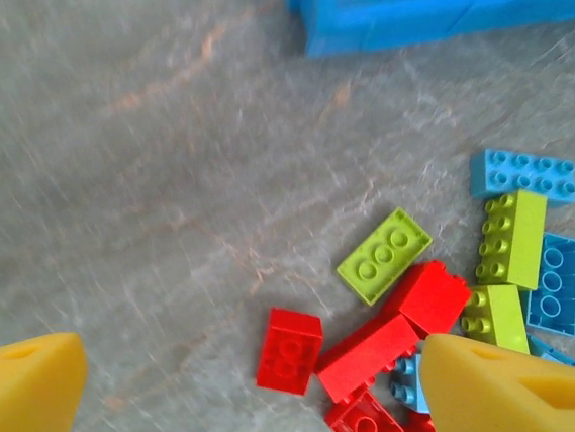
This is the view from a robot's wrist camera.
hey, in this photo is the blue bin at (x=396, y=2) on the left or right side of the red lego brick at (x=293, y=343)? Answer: right
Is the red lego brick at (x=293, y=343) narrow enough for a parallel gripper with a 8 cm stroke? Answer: yep
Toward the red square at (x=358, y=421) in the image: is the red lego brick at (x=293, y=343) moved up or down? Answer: down
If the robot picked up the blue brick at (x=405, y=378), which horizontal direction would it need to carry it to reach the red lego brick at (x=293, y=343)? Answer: left
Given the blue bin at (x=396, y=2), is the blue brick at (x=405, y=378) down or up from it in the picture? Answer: down
